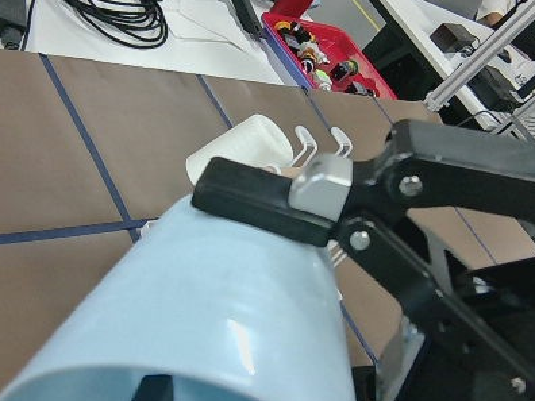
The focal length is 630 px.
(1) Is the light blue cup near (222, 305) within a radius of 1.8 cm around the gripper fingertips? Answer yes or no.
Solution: No
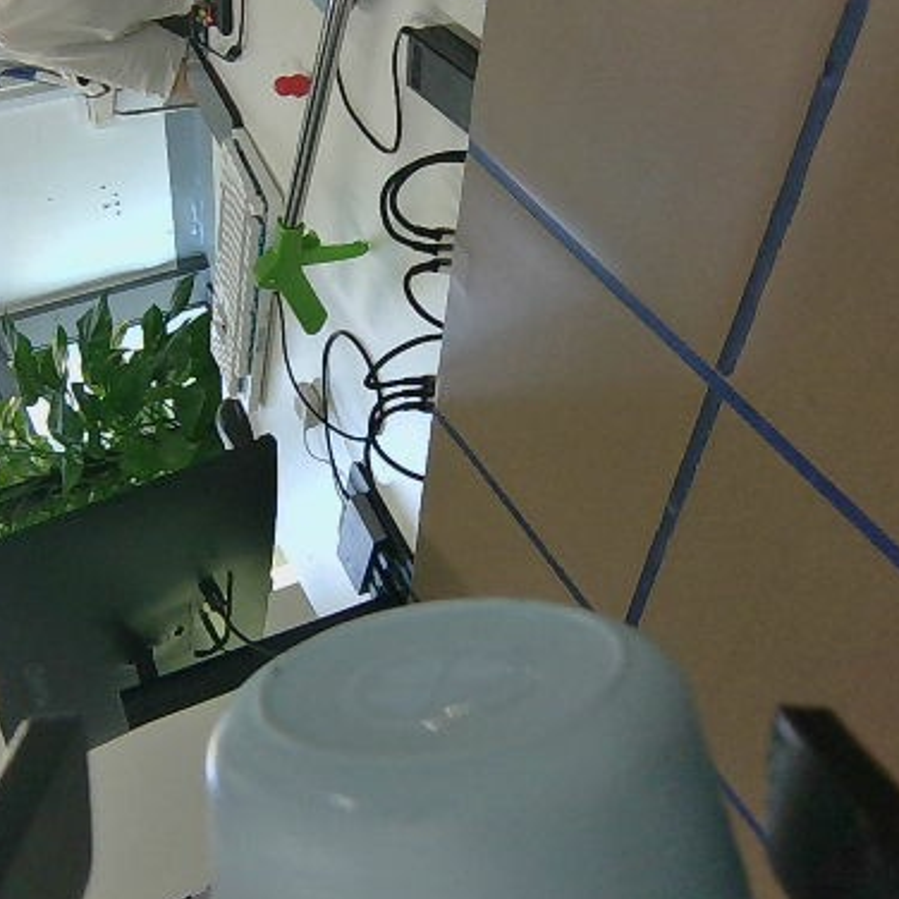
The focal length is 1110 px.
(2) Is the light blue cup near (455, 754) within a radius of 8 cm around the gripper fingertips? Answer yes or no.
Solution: Yes
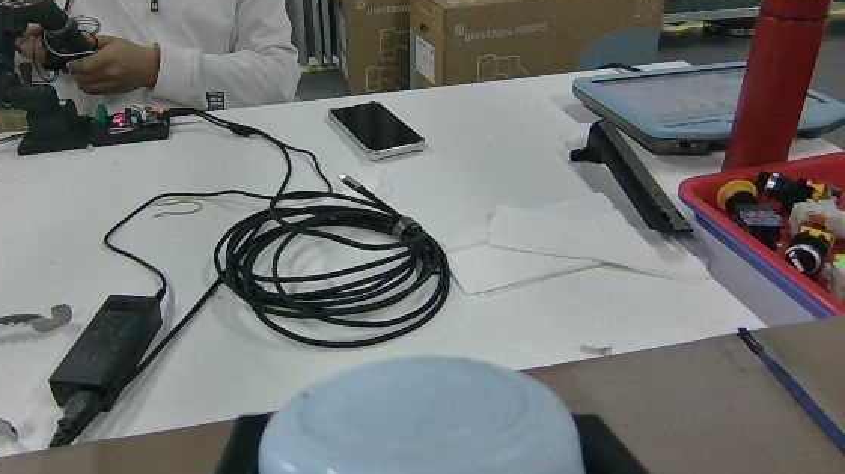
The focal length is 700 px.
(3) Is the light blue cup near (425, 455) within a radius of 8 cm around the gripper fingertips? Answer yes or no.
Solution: Yes
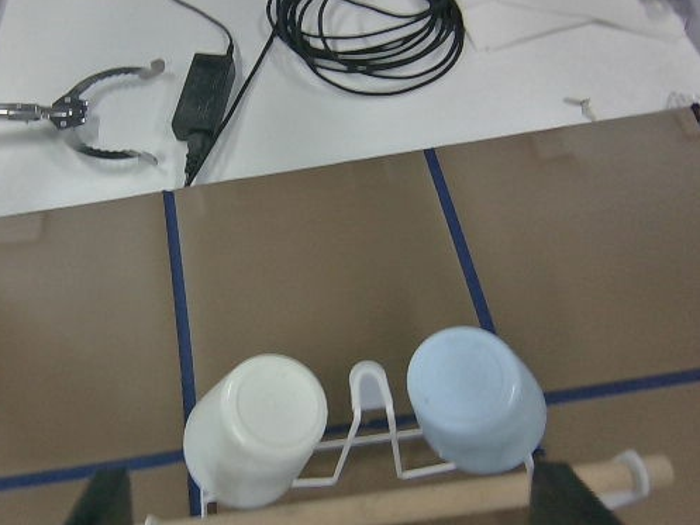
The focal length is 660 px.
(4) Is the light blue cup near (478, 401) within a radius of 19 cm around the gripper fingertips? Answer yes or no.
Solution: No
